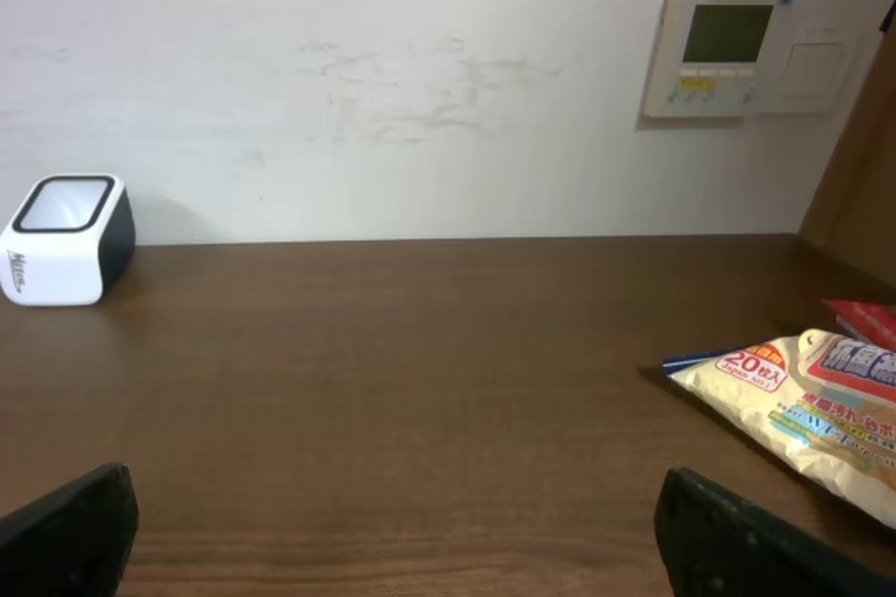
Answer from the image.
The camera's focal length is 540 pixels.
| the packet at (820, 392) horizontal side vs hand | right |
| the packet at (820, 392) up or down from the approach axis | down |
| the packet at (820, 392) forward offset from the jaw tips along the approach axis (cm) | 21 |
